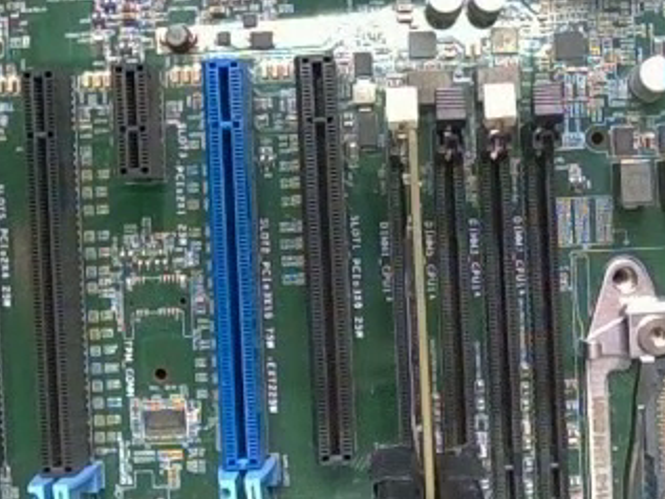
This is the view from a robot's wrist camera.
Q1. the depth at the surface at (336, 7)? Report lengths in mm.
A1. 189 millimeters

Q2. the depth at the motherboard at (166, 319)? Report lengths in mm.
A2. 193 millimeters

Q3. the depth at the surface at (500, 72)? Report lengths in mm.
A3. 184 millimeters

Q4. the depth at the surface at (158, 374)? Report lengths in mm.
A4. 193 millimeters

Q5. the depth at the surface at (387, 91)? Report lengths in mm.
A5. 170 millimeters

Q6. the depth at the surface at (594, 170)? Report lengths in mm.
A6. 186 millimeters

